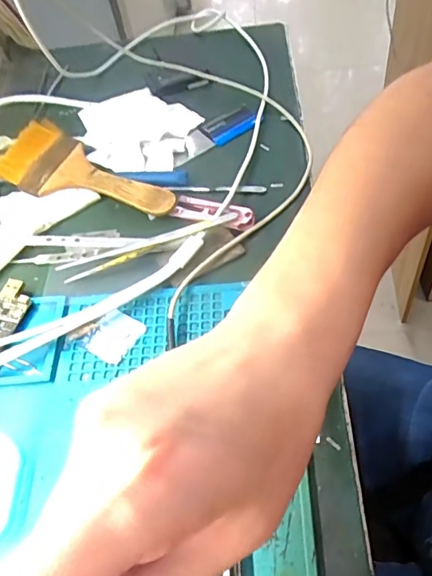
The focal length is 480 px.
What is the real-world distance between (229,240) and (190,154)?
0.377 ft

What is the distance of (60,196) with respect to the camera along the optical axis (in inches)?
16.81

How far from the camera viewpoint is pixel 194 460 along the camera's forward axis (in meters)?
0.131

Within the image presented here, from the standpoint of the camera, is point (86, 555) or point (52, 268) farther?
point (52, 268)

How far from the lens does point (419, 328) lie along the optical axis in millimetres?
1172

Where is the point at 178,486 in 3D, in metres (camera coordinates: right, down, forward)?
(-0.010, 0.053, 0.125)

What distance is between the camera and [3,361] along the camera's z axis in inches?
13.16

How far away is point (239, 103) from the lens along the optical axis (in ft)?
1.593

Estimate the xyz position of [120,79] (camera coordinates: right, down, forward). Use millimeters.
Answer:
(-91, -202, 528)

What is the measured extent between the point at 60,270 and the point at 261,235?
6.03 inches

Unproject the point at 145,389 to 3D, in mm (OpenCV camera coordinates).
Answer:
(-22, 32, 152)

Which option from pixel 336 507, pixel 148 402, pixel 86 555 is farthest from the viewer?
pixel 336 507

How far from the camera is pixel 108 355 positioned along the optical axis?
33.0cm

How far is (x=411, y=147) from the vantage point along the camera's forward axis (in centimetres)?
24.5

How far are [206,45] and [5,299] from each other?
37.5 centimetres

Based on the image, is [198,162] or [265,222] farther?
[198,162]

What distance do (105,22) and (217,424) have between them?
1199mm

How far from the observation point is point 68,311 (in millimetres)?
354

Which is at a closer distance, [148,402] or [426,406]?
[148,402]

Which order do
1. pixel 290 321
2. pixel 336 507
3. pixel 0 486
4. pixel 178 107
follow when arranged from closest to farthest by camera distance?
pixel 290 321, pixel 336 507, pixel 0 486, pixel 178 107

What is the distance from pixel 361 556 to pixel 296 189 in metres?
0.280

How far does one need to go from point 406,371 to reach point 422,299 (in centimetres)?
75.2

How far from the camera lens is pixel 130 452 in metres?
0.132
